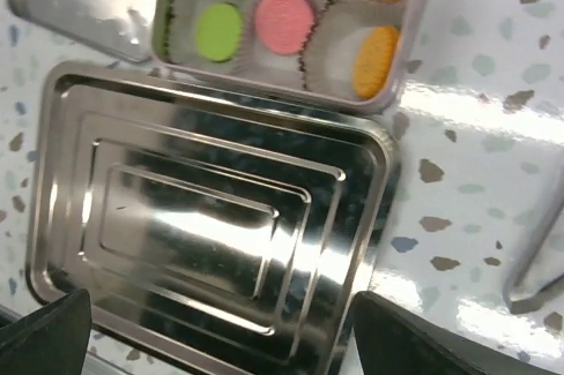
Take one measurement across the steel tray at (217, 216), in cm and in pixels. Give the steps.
Physical size ≈ 25.0 cm
Opposite edges: (173, 361), (229, 94)
Size in pixels = sqrt((229 - 173)^2 + (361 - 94)^2) = 273 px
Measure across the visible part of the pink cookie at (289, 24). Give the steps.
Physical size ≈ 4.1 cm
Opposite edges: (256, 11), (309, 32)
Size in pixels = sqrt((309 - 256)^2 + (32 - 11)^2) = 57 px
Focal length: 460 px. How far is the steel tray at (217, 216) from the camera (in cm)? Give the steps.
Depth = focal length * physical size / size in pixels = 460 * 25.0 / 273 = 42.1 cm
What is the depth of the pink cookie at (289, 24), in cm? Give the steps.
Depth = focal length * physical size / size in pixels = 460 * 4.1 / 57 = 33.1 cm
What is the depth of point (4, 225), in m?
0.516
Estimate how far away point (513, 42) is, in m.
0.297
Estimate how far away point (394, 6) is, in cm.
29.9
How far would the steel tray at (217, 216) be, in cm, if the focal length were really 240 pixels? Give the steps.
Depth = focal length * physical size / size in pixels = 240 * 25.0 / 273 = 22.0 cm
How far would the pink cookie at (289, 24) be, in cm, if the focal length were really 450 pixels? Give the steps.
Depth = focal length * physical size / size in pixels = 450 * 4.1 / 57 = 32.4 cm
